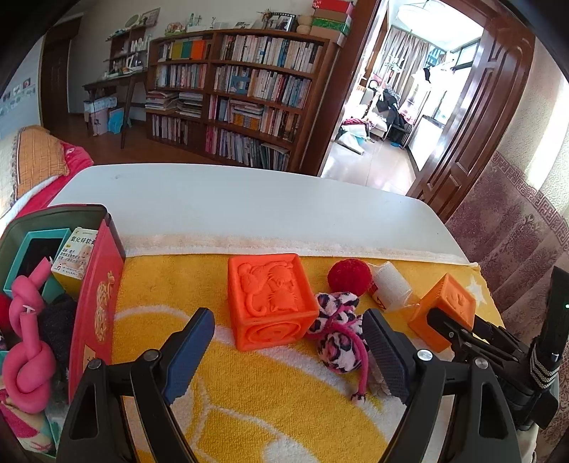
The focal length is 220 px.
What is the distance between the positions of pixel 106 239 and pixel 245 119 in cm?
156.2

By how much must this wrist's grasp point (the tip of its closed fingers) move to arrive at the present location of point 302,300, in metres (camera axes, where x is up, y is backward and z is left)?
(0.002, -0.014, -0.010)

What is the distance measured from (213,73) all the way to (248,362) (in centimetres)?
180.0

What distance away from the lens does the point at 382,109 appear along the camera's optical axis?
3276mm

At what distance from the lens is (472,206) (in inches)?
23.43

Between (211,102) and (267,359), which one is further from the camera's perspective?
(211,102)

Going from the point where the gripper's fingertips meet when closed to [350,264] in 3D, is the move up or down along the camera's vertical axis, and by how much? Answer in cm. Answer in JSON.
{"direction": "up", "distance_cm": 2.2}

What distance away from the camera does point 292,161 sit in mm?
1440

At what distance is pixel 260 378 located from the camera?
144mm

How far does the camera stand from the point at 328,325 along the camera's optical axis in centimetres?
15.5

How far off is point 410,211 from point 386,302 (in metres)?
0.29

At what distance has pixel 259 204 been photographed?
29.0 cm

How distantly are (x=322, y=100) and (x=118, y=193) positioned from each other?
1427 millimetres

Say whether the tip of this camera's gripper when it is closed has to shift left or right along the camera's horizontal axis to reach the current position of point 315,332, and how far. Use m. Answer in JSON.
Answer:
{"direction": "right", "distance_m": 0.021}

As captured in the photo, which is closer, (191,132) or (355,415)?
(355,415)

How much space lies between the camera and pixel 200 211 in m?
0.26

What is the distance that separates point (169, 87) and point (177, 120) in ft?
1.12

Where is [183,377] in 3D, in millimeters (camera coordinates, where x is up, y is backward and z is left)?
(-51, -70, 42)

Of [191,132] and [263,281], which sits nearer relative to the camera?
[263,281]

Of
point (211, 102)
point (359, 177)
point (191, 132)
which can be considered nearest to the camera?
point (211, 102)

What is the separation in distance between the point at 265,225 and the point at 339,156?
8.244ft

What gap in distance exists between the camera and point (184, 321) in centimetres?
15.9

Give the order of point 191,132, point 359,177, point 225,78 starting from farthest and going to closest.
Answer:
point 359,177
point 191,132
point 225,78

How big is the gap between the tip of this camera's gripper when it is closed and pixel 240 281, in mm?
36

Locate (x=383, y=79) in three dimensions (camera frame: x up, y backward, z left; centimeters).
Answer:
(332.6, -297.4, -185.3)

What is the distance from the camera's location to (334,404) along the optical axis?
13.8cm

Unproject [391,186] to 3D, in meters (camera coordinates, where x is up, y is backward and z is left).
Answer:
(0.747, -2.259, -1.189)
